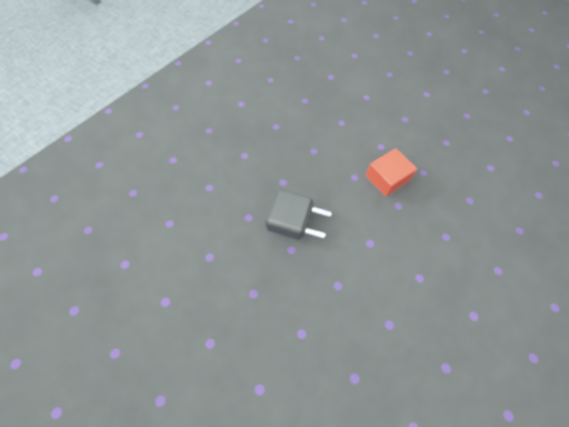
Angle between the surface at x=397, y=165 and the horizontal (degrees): 0 degrees
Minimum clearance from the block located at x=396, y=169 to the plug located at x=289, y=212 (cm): 5.0 centimetres
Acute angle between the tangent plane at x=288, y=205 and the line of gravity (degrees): 90 degrees
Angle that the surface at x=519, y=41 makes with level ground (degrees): 0 degrees
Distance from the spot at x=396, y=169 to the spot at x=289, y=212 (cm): 9.5 centimetres
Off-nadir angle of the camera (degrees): 28 degrees
